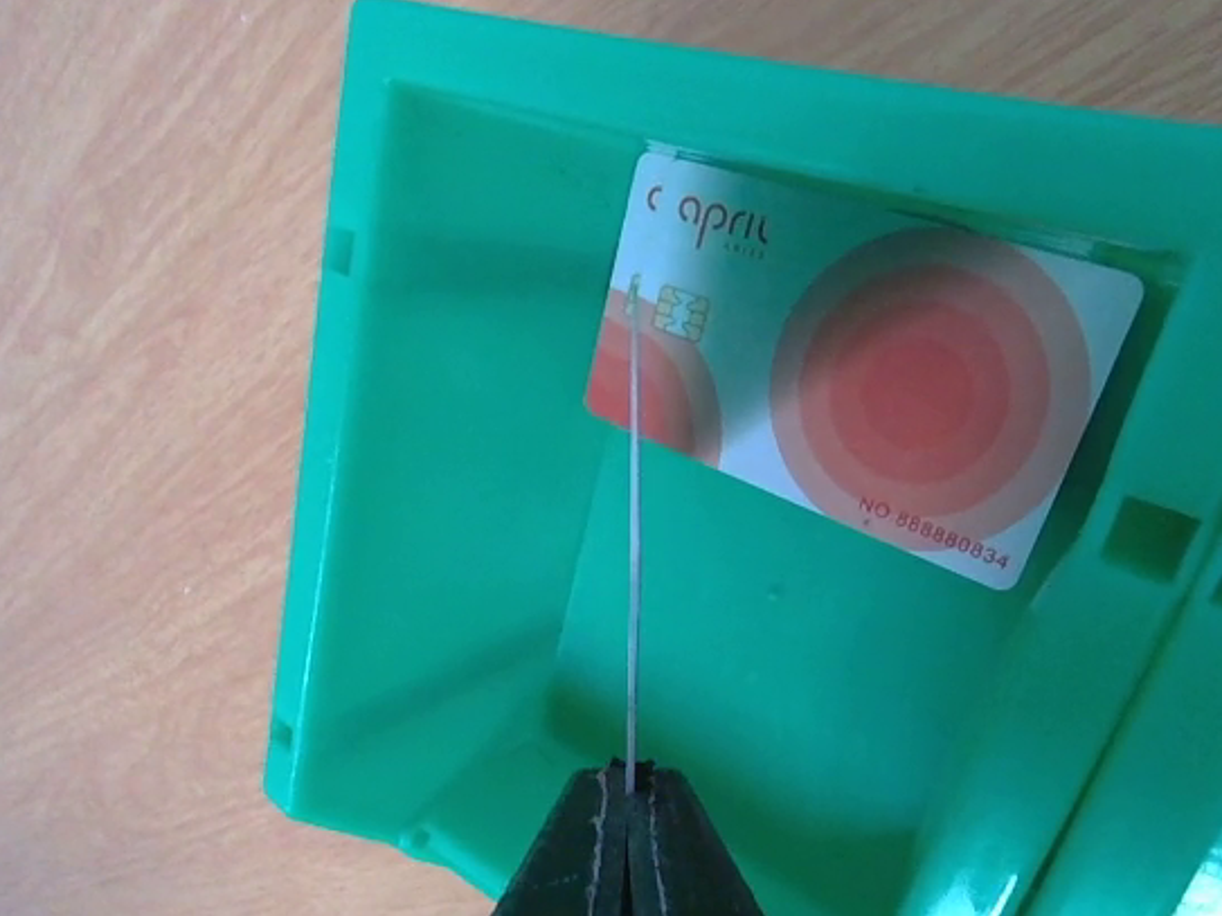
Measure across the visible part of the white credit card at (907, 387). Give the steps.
True size: about 9.0 cm
Edges: (606, 306), (1081, 435)
Size in pixels = sqrt((1081 - 606)^2 + (435 - 306)^2) = 492 px
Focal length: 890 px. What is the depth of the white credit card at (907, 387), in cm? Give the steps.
Depth = focal length * true size / size in pixels = 890 * 9.0 / 492 = 16.3 cm
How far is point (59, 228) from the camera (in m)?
0.32
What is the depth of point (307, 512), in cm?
14.6
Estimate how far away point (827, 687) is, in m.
0.18
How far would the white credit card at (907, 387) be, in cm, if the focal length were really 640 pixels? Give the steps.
Depth = focal length * true size / size in pixels = 640 * 9.0 / 492 = 11.7 cm
